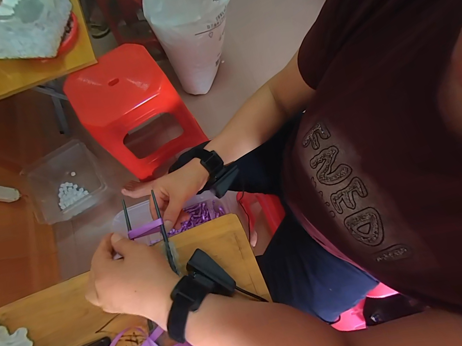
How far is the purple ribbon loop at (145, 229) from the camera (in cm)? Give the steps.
Edge pixels: (128, 237), (163, 223)
Actual size ≈ 5.7 cm
Size in pixels = √((163 - 128)² + (237 - 223)²) = 38 px
Focal length ≈ 210 px
Distance from the camera = focal length · actual size / size in pixels = 210 · 5.7 / 38 = 31.5 cm
